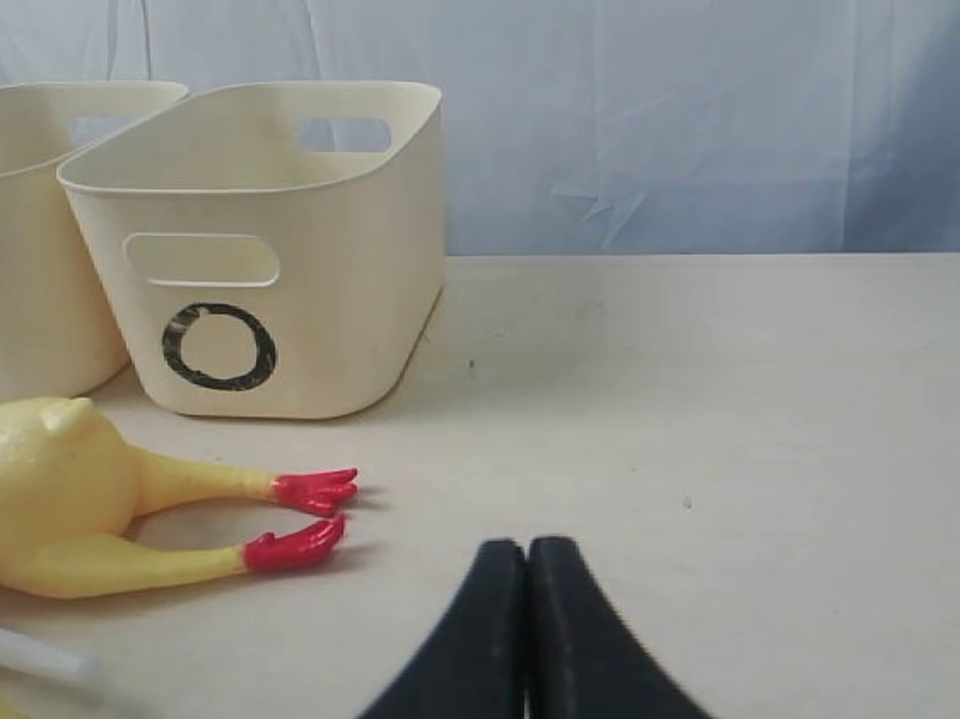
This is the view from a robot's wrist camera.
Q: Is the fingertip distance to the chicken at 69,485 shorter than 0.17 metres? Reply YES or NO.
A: NO
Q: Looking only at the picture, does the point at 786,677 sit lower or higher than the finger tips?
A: lower
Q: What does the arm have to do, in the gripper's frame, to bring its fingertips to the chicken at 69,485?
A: left by 0.193 metres, down by 0.100 metres, forward by 0.226 metres
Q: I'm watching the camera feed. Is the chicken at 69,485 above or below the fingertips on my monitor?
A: above
